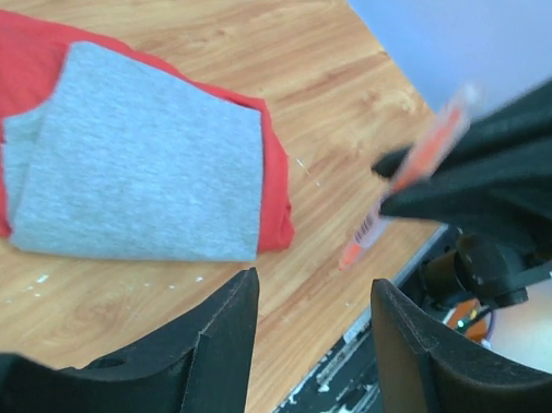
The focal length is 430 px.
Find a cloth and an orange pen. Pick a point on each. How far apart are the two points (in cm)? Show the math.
Cloth: pixel (119, 170), depth ≈ 35.8 cm
Orange pen: pixel (425, 155), depth ≈ 13.5 cm
Difference in the image plane ≈ 20.1 cm
Depth difference = 35.8 - 13.5 = 22.3 cm
Total distance = √(difference in the image plane² + depth difference²) = √(20.1² + 22.3²) = 30.0 cm
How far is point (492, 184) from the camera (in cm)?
14.3
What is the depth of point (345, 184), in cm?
53.5
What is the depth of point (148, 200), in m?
0.36
